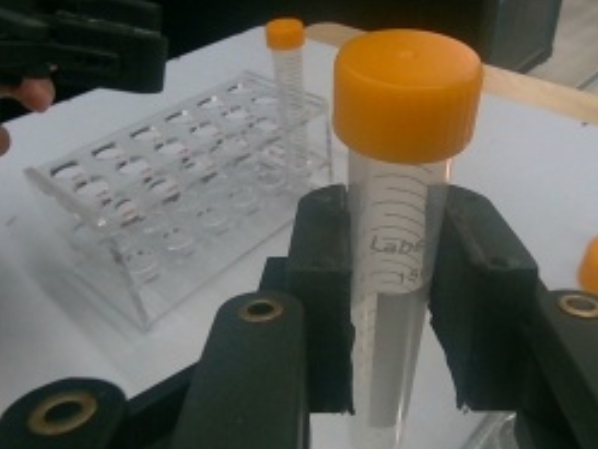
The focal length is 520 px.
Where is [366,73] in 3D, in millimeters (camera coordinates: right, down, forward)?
(8, -18, 62)

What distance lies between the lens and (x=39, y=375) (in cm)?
27.5

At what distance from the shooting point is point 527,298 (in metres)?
0.073

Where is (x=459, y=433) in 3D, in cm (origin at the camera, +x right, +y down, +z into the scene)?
(7.2, 9.3, 22.4)

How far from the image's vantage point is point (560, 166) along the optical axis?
1.212 feet

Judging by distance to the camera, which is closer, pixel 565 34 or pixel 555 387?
pixel 555 387

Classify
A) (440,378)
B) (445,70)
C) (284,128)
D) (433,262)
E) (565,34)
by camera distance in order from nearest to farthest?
(445,70) → (433,262) → (440,378) → (284,128) → (565,34)

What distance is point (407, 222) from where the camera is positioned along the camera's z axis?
76 mm

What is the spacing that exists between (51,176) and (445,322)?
25.8cm

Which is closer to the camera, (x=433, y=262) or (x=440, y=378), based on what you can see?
(x=433, y=262)

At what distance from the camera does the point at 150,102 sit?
50.7 centimetres

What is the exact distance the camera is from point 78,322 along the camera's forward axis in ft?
0.985

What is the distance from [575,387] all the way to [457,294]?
0.083 feet

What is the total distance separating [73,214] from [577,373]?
0.258 meters

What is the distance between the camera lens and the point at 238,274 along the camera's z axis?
12.48 inches

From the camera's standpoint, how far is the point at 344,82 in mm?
64

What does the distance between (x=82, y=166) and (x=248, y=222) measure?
0.311 feet

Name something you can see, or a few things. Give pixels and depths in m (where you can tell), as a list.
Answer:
- clear rack (169,200)
- tube (397,246): 0.079 m
